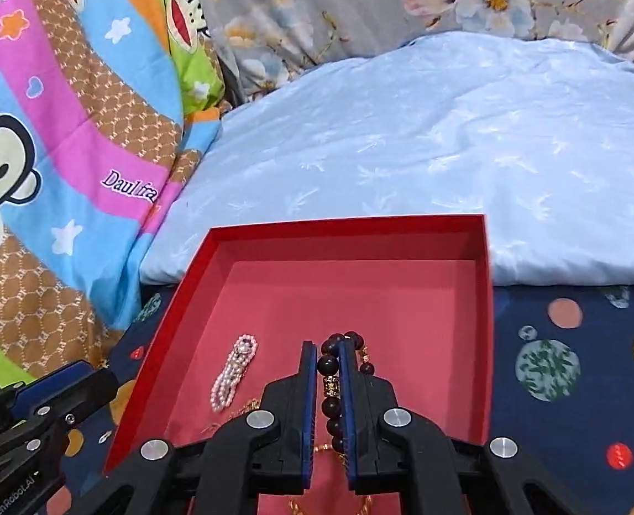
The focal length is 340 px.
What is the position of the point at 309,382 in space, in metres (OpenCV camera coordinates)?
(-0.002, 0.037, 0.096)

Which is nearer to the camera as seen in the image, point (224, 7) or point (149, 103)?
point (149, 103)

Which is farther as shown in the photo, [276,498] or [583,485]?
[276,498]

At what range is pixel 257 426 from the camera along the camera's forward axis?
0.074m

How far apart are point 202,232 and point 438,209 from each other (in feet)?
0.918

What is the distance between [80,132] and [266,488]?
25.28 inches

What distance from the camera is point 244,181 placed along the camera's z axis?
48.0cm

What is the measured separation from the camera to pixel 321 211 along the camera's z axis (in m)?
0.373

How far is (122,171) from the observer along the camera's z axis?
50.5 centimetres

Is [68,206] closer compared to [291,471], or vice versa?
[291,471]

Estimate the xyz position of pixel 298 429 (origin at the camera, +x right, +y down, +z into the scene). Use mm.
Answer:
(-5, 42, 76)

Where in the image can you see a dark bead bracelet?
(331,394)

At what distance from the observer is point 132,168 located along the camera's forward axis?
1.682 feet

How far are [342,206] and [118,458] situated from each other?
32.3 centimetres

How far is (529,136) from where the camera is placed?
1.232 ft

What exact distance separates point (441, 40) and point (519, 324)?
843mm

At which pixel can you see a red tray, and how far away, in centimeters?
(350, 229), 26.5 centimeters

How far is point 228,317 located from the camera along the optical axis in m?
0.302

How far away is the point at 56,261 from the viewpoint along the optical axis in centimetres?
39.2
